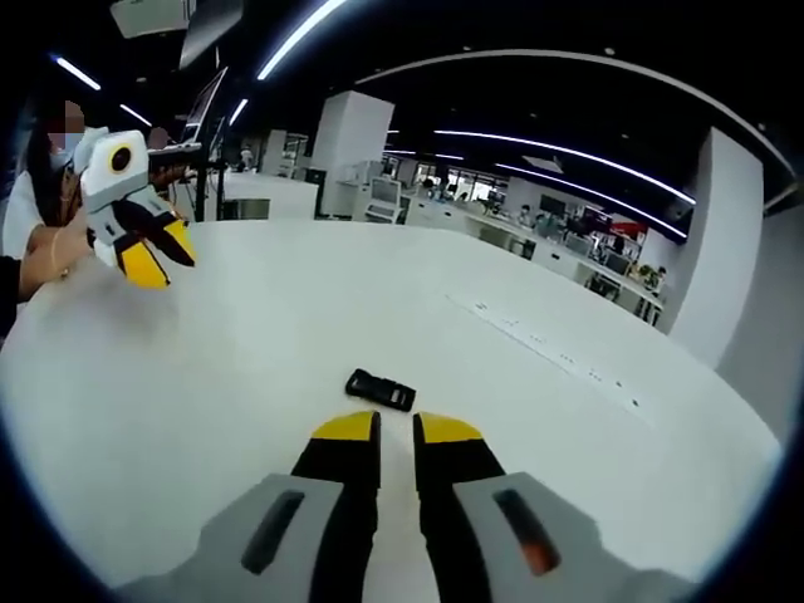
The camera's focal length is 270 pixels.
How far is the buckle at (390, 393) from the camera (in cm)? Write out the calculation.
True size ~ 4.2 cm
Edge pixels: (348, 380), (414, 401)
Apparent size = sqrt((414 - 348)**2 + (401 - 380)**2) = 69 px
Distance = focal length * true size / apparent size = 270 * 4.2 / 69 = 16.4 cm
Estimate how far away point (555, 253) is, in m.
1.922
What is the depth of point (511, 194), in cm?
475.0
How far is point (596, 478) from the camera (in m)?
0.108
